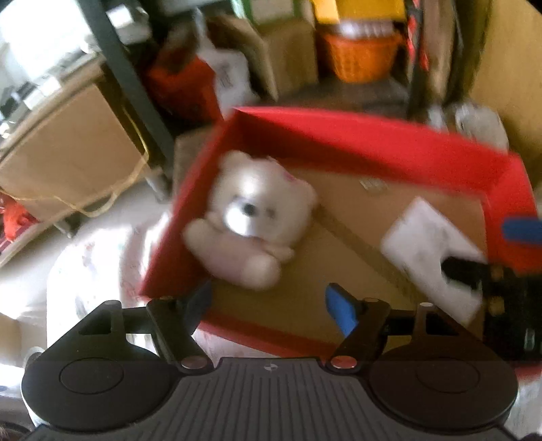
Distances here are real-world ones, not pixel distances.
From the spot at pixel (404, 234) to the spot at pixel (68, 217) it is thirty-four inches.
Taking depth into account, the spot at pixel (379, 308) and the spot at pixel (274, 318) are four inches apart.
The camera is separated from the spot at pixel (68, 217) by twenty-four inches.
Of the spot at pixel (379, 308) and the spot at pixel (404, 234), the one nearer the lens is the spot at pixel (379, 308).
The distance from the camera to the spot at pixel (177, 267) is seven inches.
The distance between the lens and the spot at pixel (160, 40) is sixteen inches.
From where the picture was taken, the spot at pixel (321, 91) is about twenty inches away.
